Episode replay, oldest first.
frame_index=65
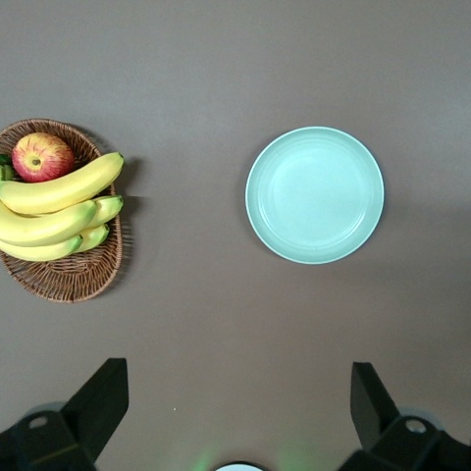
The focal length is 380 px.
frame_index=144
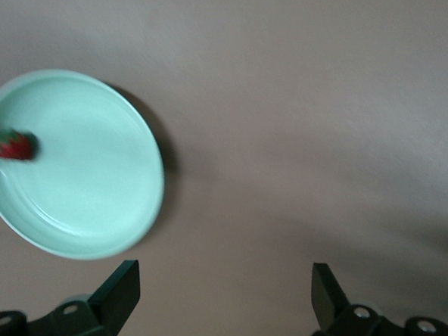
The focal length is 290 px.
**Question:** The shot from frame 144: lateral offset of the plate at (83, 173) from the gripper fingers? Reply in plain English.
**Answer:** The side-to-side move that centers the gripper on the plate at (83, 173) is 168 mm to the left.

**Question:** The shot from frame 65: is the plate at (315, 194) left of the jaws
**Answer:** no

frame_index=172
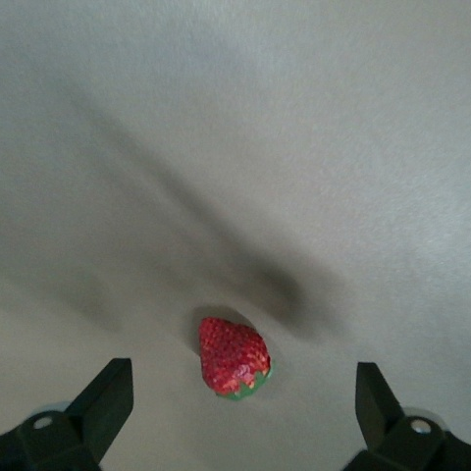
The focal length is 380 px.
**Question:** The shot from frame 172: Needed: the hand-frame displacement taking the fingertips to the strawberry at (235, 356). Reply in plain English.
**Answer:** Measured from the fingertips in the gripper frame, the strawberry at (235, 356) lies 5 mm to the left, 11 mm up and 3 mm forward.

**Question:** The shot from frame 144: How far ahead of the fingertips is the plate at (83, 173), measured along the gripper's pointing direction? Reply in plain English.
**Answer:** The forward distance from the fingertips along the tool axis to the plate at (83, 173) is 162 mm.

